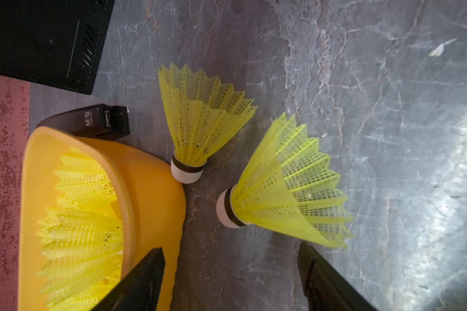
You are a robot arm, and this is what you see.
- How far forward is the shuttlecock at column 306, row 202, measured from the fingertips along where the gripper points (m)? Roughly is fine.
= 0.03
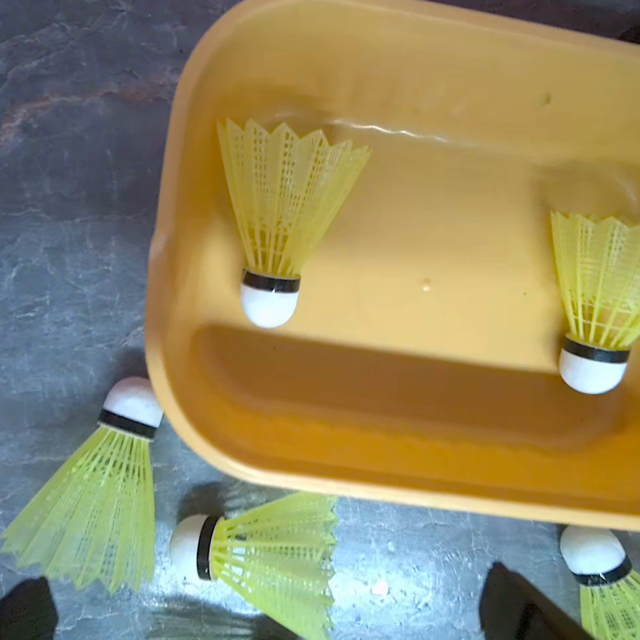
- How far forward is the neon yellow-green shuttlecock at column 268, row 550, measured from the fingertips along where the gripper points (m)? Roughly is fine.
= 0.07
